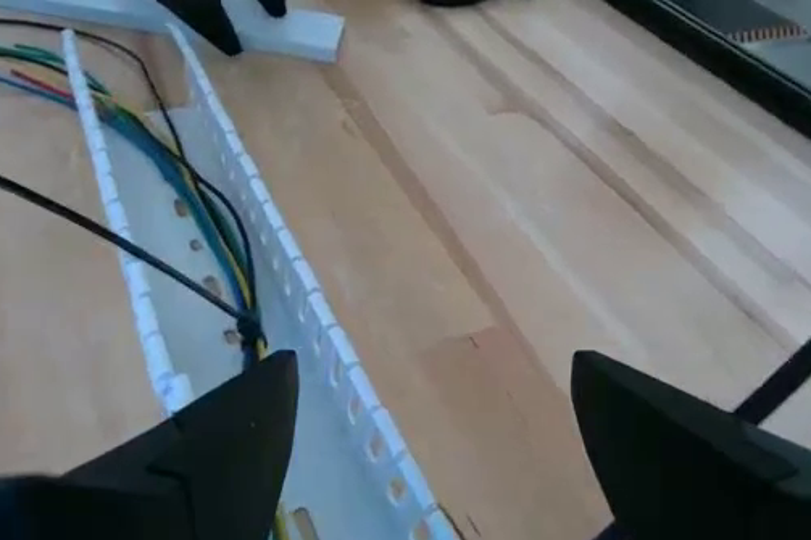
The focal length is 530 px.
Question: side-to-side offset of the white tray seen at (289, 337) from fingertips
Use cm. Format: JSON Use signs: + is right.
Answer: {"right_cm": -5.3}

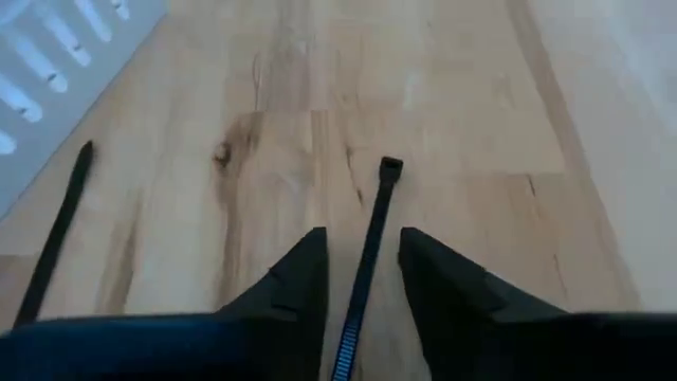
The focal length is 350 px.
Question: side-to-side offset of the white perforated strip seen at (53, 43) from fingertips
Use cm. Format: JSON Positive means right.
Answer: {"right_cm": -11.3}

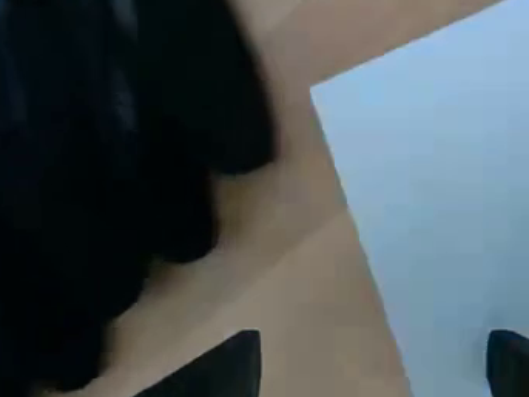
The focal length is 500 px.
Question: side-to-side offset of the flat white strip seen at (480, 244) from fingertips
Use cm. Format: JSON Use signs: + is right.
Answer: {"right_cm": 2.6}

